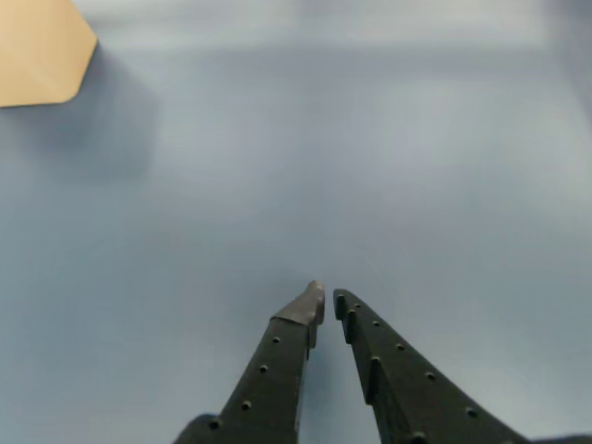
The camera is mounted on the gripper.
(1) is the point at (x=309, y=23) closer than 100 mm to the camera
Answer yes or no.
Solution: No.
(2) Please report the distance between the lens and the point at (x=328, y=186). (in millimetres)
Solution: Approximately 172 mm.
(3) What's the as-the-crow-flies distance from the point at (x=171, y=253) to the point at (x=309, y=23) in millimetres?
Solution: Approximately 215 mm.
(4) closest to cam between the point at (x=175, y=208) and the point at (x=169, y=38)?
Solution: The point at (x=175, y=208).
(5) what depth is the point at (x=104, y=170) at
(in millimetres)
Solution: Approximately 178 mm.
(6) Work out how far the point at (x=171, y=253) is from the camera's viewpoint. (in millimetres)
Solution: Approximately 158 mm.
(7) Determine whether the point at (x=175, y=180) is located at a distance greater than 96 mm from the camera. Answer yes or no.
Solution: Yes.
